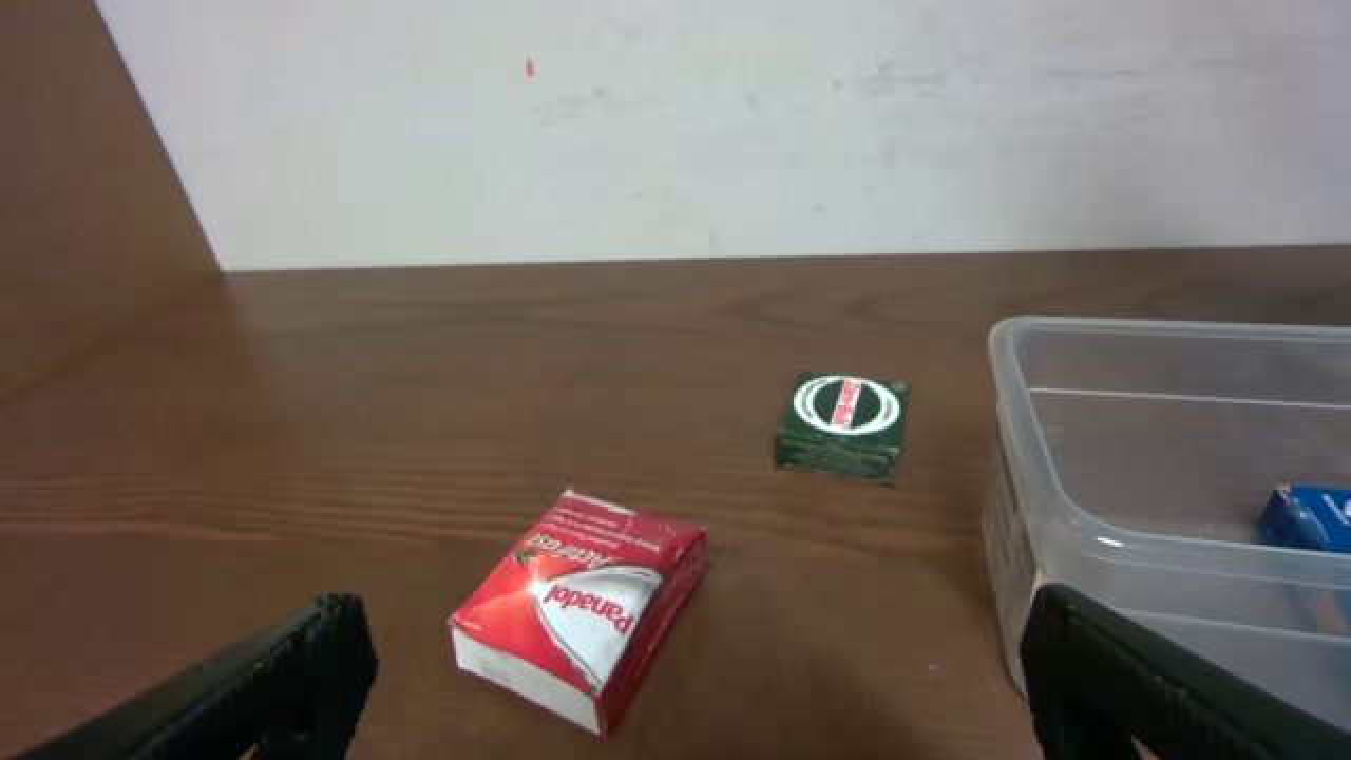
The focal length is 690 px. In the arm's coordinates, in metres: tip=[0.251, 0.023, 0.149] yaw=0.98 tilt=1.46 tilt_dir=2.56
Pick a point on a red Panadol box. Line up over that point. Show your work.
Red Panadol box: pixel (560, 623)
Spot straight below the gripper: below the picture
Gap right in the picture ≈ -0.050 m
Gap up in the picture ≈ 0.102 m
Picture right, in the arm's axes = (cos(yaw), sin(yaw)) = (cos(0.98), sin(0.98)) = (0.557, 0.830)
Picture up, in the arm's axes = (-sin(yaw), cos(yaw)) = (-0.830, 0.557)
Move = gap right × picture right + gap up × picture up = -0.050 × (0.557, 0.830) + 0.102 × (-0.830, 0.557) = (-0.113, 0.015) m
New position = tip + move = (0.251, 0.023) + (-0.113, 0.015) = (0.138, 0.038) m
Length of the move = √((-0.113)² + 0.015²) = 0.114 m
Lined up before moving (within 0.02 m)? 0.114 ≥ 0.02, so no
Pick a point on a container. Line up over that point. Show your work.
Container: pixel (1170, 414)
Spot straight below the gripper: below the picture
Gap right in the picture ≈ 0.213 m
Gap up in the picture ≈ 0.186 m
Picture right, in the arm's axes = (cos(yaw), sin(yaw)) = (cos(0.98), sin(0.98)) = (0.557, 0.830)
Picture up, in the arm's axes = (-sin(yaw), cos(yaw)) = (-0.830, 0.557)
Move = gap right × picture right + gap up × picture up = 0.213 × (0.557, 0.830) + 0.186 × (-0.830, 0.557) = (-0.036, 0.280) m
New position = tip + move = (0.251, 0.023) + (-0.036, 0.280) = (0.215, 0.303) m
Length of the move = √((-0.036)² + 0.280²) = 0.282 m
Lined up before moving (within 0.02 m)? 0.282 ≥ 0.02, so no
